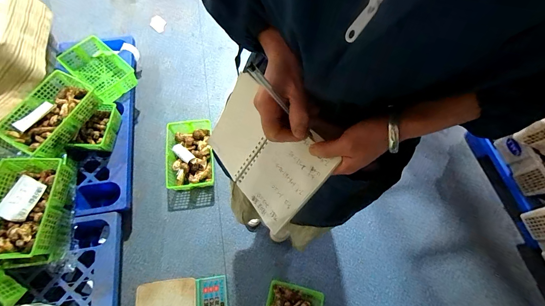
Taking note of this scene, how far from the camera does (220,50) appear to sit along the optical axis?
1.546 meters

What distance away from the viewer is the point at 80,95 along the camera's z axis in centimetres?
108.7

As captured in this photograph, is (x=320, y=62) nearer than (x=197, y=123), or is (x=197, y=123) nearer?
(x=320, y=62)

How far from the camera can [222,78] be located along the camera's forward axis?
1488 millimetres

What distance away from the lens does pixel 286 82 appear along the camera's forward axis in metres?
0.306

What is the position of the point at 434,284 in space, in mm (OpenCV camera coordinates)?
(697, 568, 1142)

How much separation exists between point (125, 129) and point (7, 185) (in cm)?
44.7

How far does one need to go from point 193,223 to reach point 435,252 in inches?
43.91

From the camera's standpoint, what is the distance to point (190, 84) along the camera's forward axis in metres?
1.483

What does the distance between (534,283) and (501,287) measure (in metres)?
0.169

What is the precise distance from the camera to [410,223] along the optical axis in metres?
1.254

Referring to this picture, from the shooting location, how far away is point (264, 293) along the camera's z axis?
3.605 ft

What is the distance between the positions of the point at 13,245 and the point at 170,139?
2.149ft

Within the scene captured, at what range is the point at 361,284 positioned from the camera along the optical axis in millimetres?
1145

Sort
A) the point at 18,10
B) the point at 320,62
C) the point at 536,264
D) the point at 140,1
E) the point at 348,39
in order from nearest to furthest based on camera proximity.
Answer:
the point at 348,39, the point at 320,62, the point at 18,10, the point at 536,264, the point at 140,1

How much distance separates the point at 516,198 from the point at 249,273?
49.30 inches

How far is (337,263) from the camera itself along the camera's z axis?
1173mm

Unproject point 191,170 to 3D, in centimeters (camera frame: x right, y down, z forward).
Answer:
(-38.2, 8.4, 124.6)

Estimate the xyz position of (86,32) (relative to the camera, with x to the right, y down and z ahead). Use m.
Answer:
(-1.036, -0.672, 1.467)

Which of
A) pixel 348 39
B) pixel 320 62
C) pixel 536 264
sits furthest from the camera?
pixel 536 264

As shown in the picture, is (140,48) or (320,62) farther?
(140,48)

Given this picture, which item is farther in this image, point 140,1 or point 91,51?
point 140,1

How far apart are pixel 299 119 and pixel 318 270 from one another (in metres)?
1.020
